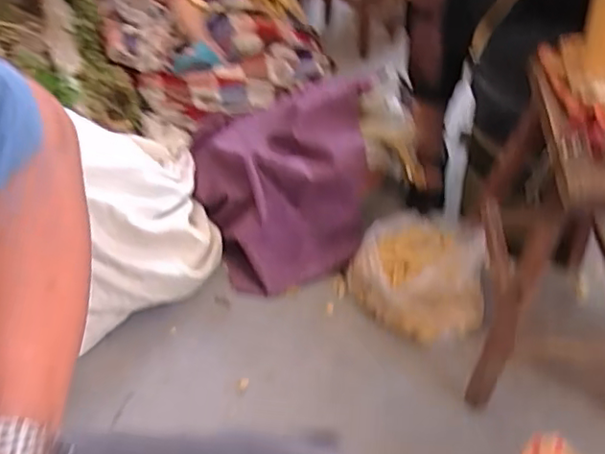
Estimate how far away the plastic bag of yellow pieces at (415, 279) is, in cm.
112.0
